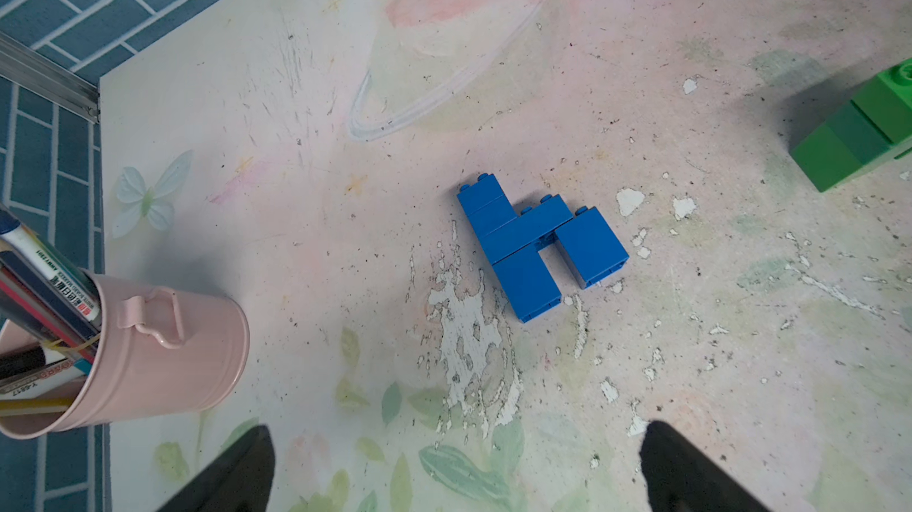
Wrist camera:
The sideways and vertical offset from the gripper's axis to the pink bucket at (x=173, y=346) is 191 millimeters left and 100 millimeters down.
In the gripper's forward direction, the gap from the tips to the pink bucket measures 127 millimeters.
